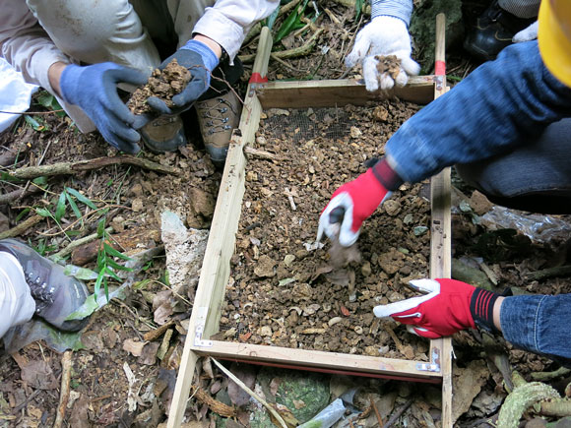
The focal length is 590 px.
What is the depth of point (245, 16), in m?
1.246
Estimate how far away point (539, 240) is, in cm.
126.5
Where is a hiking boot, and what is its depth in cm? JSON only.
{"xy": [219, 124], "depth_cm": 138.8}
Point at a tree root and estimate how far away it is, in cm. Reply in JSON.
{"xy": [89, 167], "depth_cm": 149.2}
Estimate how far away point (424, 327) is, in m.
1.072
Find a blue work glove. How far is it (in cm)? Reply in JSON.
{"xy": [104, 100], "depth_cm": 115.3}
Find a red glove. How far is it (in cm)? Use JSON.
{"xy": [442, 308], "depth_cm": 105.1}
